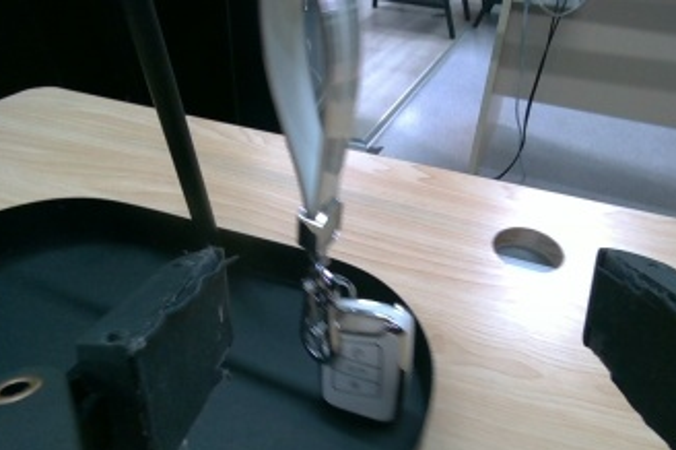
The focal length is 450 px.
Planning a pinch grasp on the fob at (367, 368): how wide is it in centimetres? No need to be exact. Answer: Close to 3 centimeters.
